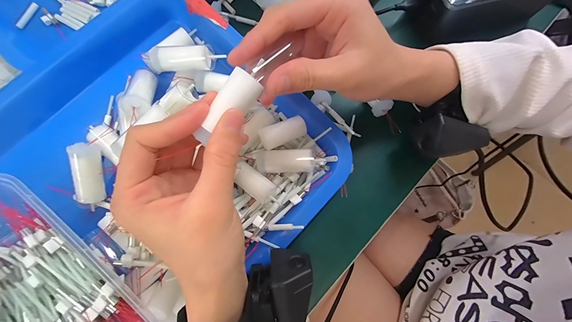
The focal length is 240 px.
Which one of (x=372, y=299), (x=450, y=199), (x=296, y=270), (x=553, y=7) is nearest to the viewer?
(x=296, y=270)

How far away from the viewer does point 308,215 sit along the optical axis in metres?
0.207

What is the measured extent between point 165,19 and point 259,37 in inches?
6.54

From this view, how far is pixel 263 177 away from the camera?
8.36 inches

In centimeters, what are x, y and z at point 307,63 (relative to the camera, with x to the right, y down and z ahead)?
(1.3, -5.9, 14.7)

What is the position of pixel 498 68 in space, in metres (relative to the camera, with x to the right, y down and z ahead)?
(0.160, -0.070, 0.182)

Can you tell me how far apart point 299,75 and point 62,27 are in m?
0.273

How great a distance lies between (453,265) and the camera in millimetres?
353

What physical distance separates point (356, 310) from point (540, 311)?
0.239 metres

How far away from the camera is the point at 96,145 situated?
204mm

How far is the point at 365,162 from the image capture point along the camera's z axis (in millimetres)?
250

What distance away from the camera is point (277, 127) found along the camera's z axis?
221 mm

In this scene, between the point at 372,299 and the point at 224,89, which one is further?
the point at 372,299

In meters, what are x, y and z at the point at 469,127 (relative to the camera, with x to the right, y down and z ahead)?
(0.156, -0.028, 0.206)

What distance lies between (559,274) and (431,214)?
596 millimetres

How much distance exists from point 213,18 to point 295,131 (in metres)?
0.131

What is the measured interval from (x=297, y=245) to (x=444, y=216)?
67.5cm

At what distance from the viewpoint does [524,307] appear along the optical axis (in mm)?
232

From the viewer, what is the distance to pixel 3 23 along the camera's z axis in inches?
9.37

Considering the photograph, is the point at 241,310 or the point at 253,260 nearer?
the point at 241,310

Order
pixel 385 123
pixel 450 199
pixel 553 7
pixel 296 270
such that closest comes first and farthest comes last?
pixel 296 270 → pixel 385 123 → pixel 553 7 → pixel 450 199

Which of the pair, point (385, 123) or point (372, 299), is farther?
point (372, 299)

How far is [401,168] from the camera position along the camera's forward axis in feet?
0.789
